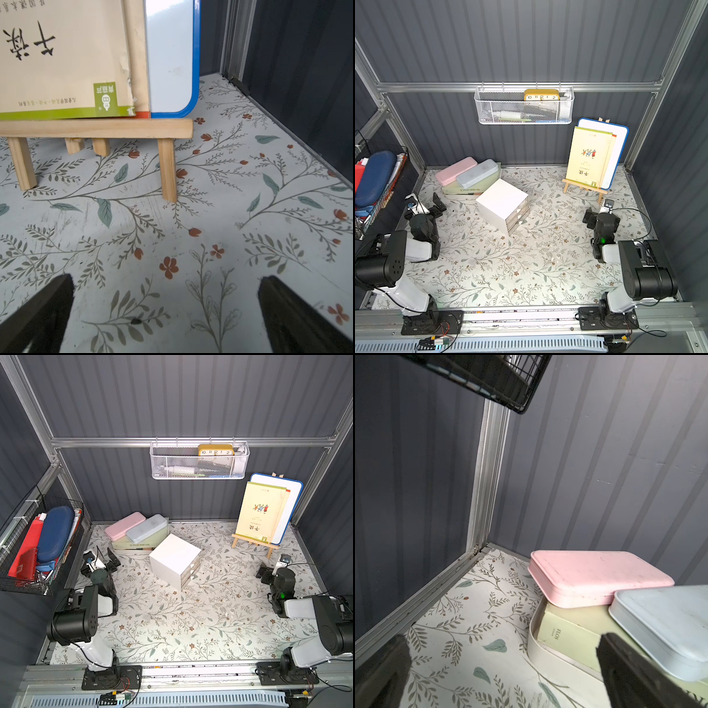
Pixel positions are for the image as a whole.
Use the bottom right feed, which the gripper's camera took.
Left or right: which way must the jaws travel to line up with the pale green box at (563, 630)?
Right

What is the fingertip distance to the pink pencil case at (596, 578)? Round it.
7 in

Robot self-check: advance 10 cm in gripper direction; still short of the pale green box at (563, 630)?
No

